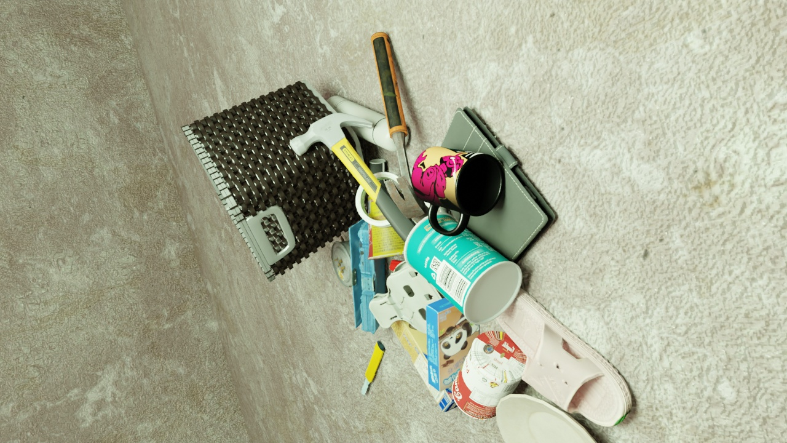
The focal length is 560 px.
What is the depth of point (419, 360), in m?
1.00
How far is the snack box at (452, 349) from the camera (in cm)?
91.8
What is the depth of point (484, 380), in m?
0.82
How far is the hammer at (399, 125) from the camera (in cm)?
87.5
